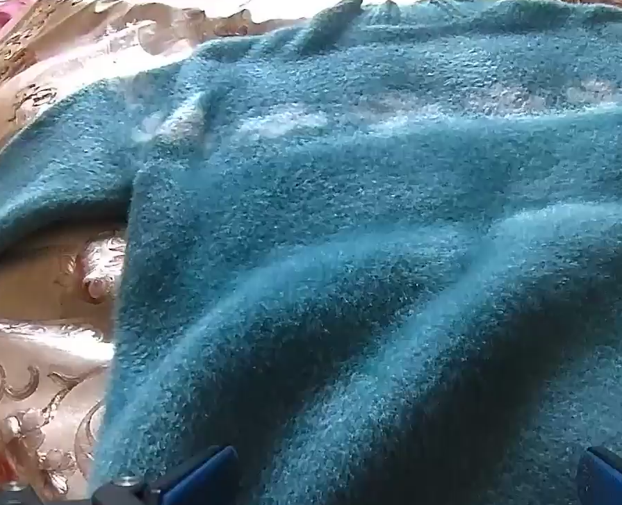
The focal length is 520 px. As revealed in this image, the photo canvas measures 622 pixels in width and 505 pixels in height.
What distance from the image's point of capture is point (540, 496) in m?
0.145

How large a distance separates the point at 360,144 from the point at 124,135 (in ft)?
0.537

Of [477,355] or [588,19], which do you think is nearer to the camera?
[477,355]

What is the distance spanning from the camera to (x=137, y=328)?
0.225 metres

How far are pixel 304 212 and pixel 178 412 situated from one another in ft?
0.409

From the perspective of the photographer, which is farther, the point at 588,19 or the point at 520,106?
the point at 588,19

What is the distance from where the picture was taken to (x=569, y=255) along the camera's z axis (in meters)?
0.189

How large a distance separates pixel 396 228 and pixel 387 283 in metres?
0.038

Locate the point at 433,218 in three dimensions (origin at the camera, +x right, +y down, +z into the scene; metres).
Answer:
(0.057, -0.017, 0.240)

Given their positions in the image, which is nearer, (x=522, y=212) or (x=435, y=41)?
(x=522, y=212)

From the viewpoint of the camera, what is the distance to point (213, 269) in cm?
24.3

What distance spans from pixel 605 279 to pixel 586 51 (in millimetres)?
248

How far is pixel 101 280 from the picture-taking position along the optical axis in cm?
26.2

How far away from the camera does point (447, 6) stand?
40.4cm

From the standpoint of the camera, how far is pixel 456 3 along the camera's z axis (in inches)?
16.15

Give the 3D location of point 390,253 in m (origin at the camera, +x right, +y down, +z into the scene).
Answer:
(0.033, 0.000, 0.214)

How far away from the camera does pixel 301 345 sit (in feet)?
0.619
